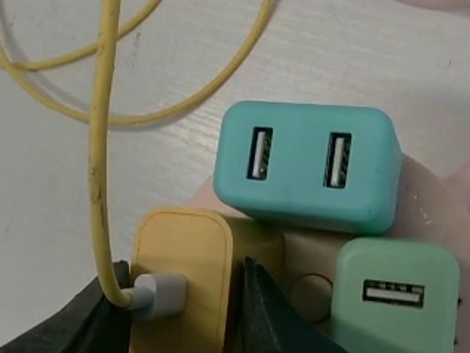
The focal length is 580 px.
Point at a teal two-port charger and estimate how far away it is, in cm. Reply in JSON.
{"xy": [307, 165], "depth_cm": 13.0}
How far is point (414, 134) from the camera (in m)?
0.178
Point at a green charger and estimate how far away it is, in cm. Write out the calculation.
Pixel: (395, 300)
Endpoints: (333, 303), (455, 316)
Size in pixels = √((455 − 333)² + (316 − 303)²) = 123 px
Real size ≈ 2.5 cm
Distance from the camera = focal length × real size ÷ size in pixels = 580 × 2.5 ÷ 123 = 11.8 cm
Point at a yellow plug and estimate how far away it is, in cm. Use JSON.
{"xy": [184, 292], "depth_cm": 12.4}
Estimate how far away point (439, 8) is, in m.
0.176
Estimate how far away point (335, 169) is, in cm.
12.8
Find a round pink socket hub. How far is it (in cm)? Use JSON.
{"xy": [463, 243], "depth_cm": 14.9}
